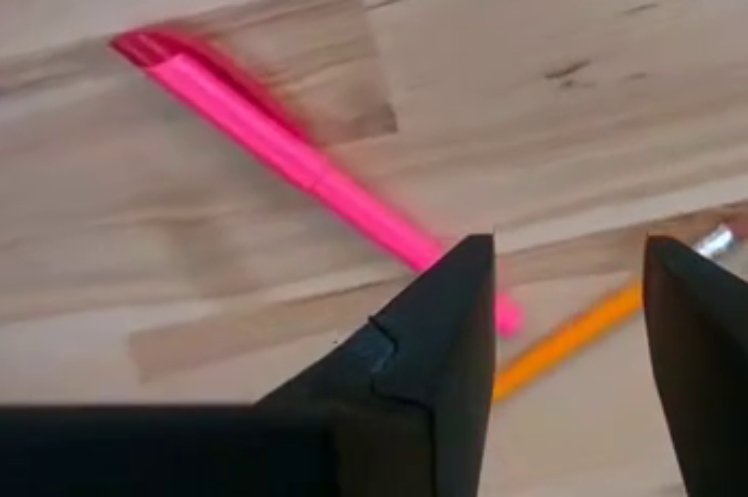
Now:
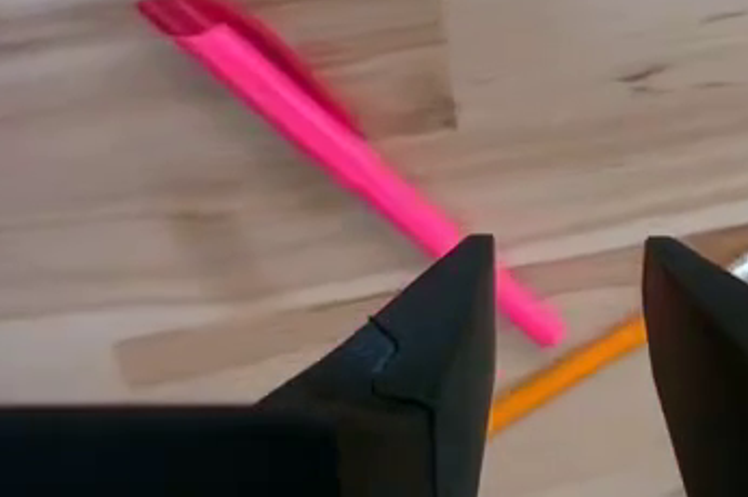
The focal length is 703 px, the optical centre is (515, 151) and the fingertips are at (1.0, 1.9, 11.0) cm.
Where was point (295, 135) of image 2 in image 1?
[251, 146]
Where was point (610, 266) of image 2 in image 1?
[567, 256]
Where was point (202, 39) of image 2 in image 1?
[164, 69]
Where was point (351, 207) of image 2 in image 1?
[311, 208]
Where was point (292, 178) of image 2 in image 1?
[258, 184]
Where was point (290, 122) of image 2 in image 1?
[245, 135]
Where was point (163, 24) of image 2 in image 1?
[135, 58]
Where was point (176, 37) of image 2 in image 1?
[145, 68]
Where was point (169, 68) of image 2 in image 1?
[146, 94]
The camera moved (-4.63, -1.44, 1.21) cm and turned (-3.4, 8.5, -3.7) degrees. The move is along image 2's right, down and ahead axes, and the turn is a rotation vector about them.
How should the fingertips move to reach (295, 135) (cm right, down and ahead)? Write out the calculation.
Same point in image 1: (251, 146)
Lens distortion: small
Without the rotation = (251, 146) rotated by (3.4, -8.5, 3.7) degrees = (125, 80)
Disparity in x = 125 - 295 = -170 px
Pixels from centre = 125 - 515 = -390 px
Depth = (focal length * move right - pixels from centre * move ahead) / disparity = (703 * (-4.63) - (-390) * 1.21) / (-170) = (-3254.89 - (-471.9)) / (-170) = -2782.99 / (-170) = 16.4 cm
Right of the camera = (x - centre x) * depth / focal length = (295 - 515) * 16.4 / 703 = -5.1 cm
Down from the camera = (y - centre y) * depth / focal length = (135 - 151) * 16.4 / 703 = -0.4 cm
From the fingertips = (right, down, depth) - fingertips = (-5.1, -0.4, 16.4) - (1.0, 1.9, 11.0) = (-6.1, -2.3, 5.4) cm
Between the fingers? no
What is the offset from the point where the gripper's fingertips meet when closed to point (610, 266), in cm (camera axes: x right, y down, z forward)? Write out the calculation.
Same point in image 1: (567, 256)
Lens distortion: small
Without the rotation = (567, 256) rotated by (3.4, -8.5, 3.7) degrees = (457, 213)
Disparity in x = 457 - 610 = -153 px
Pixels from centre = 457 - 515 = -58 px
Depth = (focal length * move right - pixels from centre * move ahead) / disparity = (703 * (-4.63) - (-58) * 1.21) / (-153) = (-3254.89 - (-70.18)) / (-153) = -3184.71 / (-153) = 20.8 cm
Right of the camera = (x - centre x) * depth / focal length = (610 - 515) * 20.8 / 703 = 2.8 cm
Down from the camera = (y - centre y) * depth / focal length = (266 - 151) * 20.8 / 703 = 3.4 cm
From the fingertips = (right, down, depth) - fingertips = (2.8, 3.4, 20.8) - (1.0, 1.9, 11.0) = (1.8, 1.5, 9.8) cm
Between the fingers? no
